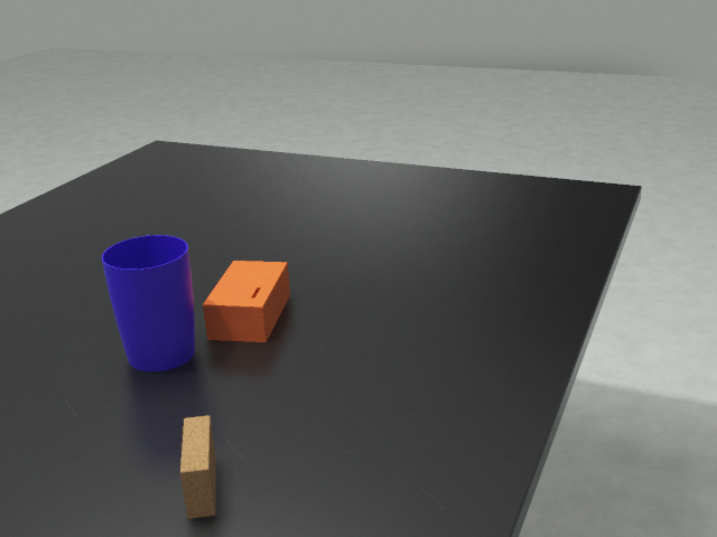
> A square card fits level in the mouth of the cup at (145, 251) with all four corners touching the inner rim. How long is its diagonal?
Around 9.8 centimetres.
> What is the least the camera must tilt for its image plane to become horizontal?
Around 65°.
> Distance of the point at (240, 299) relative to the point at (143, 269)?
Around 15.6 centimetres.
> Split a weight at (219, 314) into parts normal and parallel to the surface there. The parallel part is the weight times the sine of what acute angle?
Around 90°.
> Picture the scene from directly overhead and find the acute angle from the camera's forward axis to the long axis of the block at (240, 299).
Around 10°.
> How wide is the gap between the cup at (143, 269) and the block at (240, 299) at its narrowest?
Around 1.5 centimetres.
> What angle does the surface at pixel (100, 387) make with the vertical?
Around 90°.
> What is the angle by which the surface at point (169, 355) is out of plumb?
Around 6°.
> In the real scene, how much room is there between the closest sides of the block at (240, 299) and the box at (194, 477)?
Around 23.7 centimetres.
